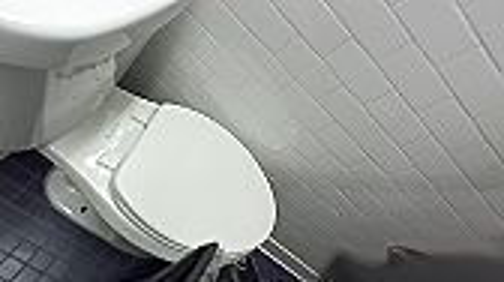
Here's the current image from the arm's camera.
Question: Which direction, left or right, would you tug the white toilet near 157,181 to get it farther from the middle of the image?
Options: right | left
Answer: left

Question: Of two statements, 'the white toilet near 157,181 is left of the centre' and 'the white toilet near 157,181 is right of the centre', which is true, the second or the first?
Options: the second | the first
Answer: the first

